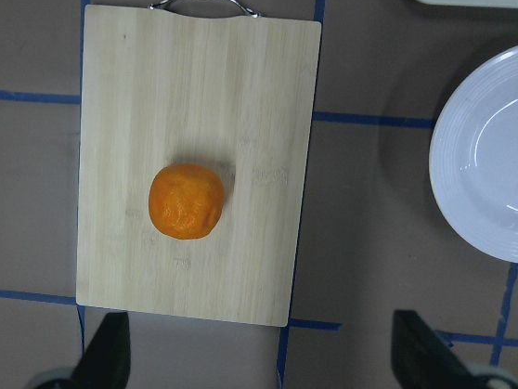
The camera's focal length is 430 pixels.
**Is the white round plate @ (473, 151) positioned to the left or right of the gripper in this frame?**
For the white round plate, it's right.

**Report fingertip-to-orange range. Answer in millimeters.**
Looks like 220 millimetres.

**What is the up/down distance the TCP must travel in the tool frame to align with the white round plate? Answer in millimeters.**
It's 46 millimetres up.

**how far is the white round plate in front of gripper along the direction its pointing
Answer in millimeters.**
250 millimetres in the pointing direction.

